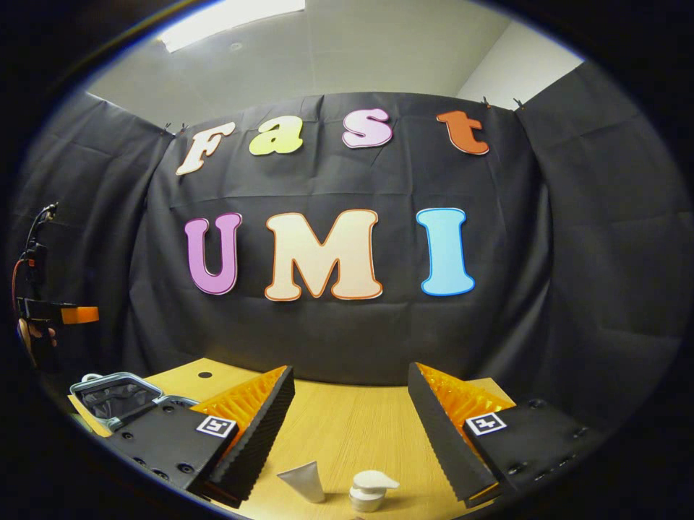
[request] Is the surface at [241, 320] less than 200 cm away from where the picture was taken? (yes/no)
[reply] Yes
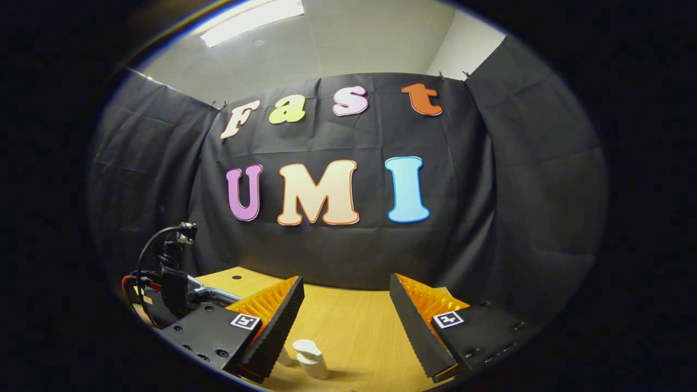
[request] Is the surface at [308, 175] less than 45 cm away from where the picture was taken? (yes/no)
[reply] No
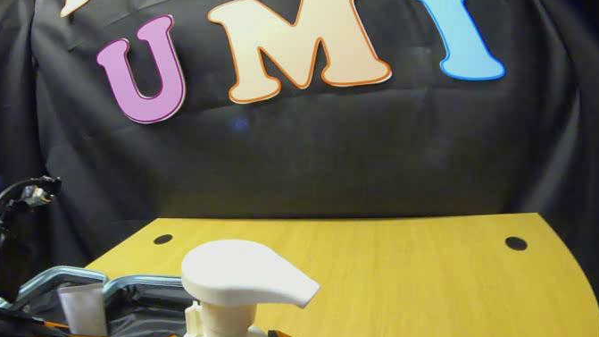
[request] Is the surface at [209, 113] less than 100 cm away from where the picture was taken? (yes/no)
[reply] Yes
